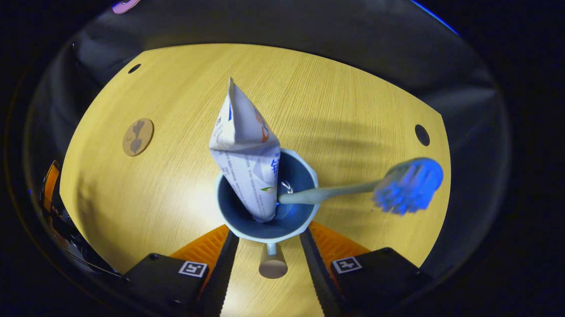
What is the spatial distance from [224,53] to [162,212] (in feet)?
1.315

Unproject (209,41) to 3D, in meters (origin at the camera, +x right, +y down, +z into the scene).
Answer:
(-0.189, -0.365, 0.289)

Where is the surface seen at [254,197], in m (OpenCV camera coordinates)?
(-0.020, 0.034, 0.117)

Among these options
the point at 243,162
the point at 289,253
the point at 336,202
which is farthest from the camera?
the point at 336,202

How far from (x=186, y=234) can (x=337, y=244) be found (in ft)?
0.615

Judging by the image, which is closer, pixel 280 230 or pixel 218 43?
pixel 280 230

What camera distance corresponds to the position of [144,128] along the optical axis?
21.0 cm

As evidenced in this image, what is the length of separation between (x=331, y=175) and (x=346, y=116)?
4.61 inches

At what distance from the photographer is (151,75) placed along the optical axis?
262 mm

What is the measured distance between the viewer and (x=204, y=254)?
0.260ft

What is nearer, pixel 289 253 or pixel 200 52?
pixel 289 253

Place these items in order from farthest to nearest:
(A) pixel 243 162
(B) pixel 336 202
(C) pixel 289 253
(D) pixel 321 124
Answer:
(D) pixel 321 124 → (B) pixel 336 202 → (C) pixel 289 253 → (A) pixel 243 162

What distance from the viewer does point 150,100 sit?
233 millimetres

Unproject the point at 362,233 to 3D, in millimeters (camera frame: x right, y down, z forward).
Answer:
(114, 119, 182)

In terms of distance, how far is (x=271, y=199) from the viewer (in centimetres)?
12.5

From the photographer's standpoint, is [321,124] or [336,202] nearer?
[336,202]

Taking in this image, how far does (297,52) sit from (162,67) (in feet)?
1.191

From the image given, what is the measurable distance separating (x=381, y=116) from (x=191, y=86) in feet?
1.209

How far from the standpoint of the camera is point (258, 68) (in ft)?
0.887

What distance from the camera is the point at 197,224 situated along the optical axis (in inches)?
6.87

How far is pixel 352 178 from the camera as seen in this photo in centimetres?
20.9

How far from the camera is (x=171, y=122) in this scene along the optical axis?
8.63 inches

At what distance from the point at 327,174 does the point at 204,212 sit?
173mm
